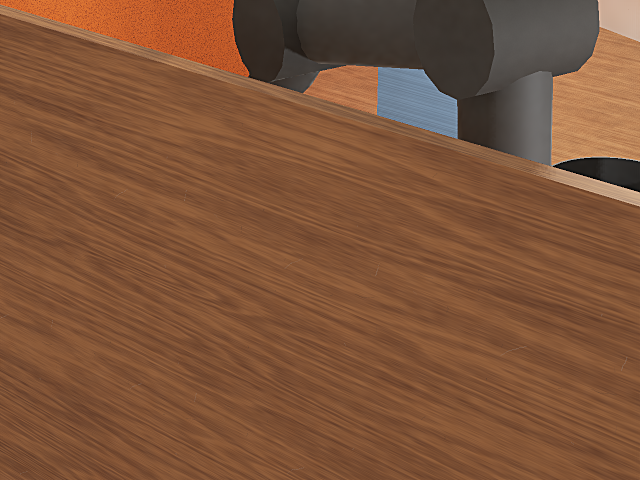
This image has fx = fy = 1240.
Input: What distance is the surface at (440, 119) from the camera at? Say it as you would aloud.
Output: two hundred fifty-seven centimetres
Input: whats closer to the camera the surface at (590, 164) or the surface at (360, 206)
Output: the surface at (360, 206)
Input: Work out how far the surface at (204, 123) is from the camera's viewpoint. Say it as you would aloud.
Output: one hundred four centimetres
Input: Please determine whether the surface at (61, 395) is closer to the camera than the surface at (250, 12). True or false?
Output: false
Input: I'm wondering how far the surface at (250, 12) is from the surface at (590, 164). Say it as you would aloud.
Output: sixty-nine centimetres
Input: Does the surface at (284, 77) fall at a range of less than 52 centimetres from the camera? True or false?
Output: false
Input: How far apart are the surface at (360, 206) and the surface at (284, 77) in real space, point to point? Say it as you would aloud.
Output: twenty-five centimetres
